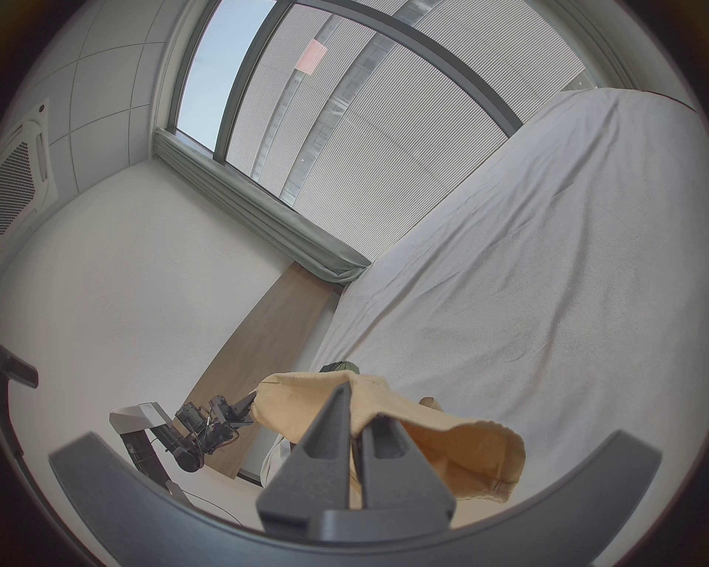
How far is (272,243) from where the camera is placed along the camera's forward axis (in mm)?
1426

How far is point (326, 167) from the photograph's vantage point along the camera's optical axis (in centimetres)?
116.7

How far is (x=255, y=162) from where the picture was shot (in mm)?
1246

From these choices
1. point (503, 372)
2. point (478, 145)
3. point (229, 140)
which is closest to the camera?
point (503, 372)

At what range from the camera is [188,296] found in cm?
95.7

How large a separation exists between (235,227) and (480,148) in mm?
1853

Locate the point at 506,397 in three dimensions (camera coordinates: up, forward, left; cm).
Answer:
(-16.6, 20.6, -22.3)

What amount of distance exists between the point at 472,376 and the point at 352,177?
126.4 centimetres

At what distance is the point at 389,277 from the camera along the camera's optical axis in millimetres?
921

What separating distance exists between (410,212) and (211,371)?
1520mm

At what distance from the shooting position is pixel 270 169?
1255 mm

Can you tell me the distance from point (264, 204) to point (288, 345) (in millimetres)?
1010

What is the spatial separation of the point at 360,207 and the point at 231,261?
1.016 m

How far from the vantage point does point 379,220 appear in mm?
1304

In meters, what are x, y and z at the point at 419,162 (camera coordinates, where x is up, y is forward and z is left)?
(0.734, 1.005, -0.394)

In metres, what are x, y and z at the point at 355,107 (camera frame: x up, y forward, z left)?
(1.047, 0.891, -0.010)

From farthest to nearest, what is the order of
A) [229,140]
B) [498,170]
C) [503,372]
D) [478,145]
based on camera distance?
[229,140], [478,145], [498,170], [503,372]

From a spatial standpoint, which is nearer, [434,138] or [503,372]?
[503,372]

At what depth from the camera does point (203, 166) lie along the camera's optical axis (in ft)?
3.758

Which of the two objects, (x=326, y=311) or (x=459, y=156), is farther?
(x=326, y=311)

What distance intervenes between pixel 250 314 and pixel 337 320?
550 mm

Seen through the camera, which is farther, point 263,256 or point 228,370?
point 263,256

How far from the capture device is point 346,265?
146.8cm
